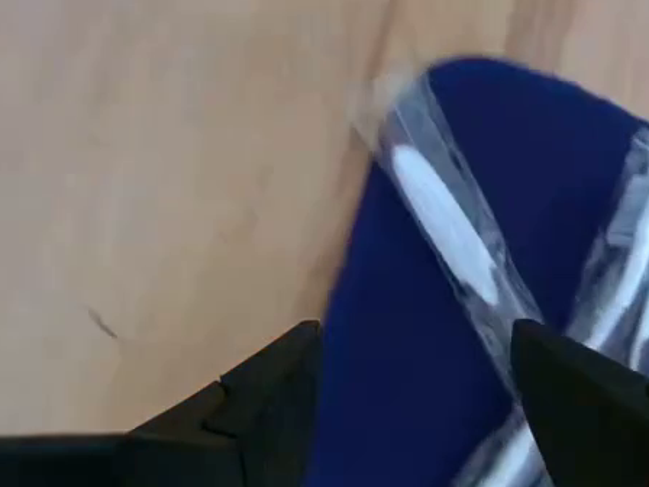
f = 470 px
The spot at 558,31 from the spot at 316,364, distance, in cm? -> Around 16.8 centimetres
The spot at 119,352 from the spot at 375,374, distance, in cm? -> Around 7.9 centimetres
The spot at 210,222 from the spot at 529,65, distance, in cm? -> Around 13.4 centimetres
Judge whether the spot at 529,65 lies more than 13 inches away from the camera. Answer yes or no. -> No
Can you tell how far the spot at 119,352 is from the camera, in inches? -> Around 5.7 inches
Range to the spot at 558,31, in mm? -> Around 181 millimetres
